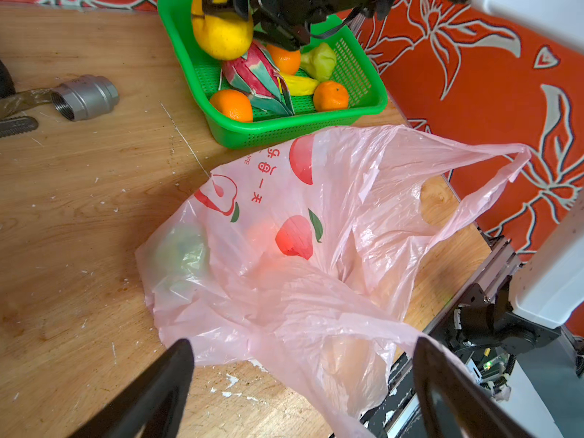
1. Work out which of the dragon fruit at pixel (256, 76) and the bench at pixel (40, 227) is closer to the camera.
bench
2. Which is at less depth: the greenish fruit at pixel (181, 250) or the pale green fruit at pixel (320, 60)?
greenish fruit
3. What is the Euclidean distance between the pale green fruit at pixel (320, 60) and the banana at pixel (296, 84) (mm)?
79
4. Please determine how far apart the greenish fruit at pixel (181, 250) and the spot at (495, 376) are. Answer in mm.
573
5. Roughly how far is the bench at pixel (40, 227) from the spot at (149, 277) in the actual scene (mm)?
145
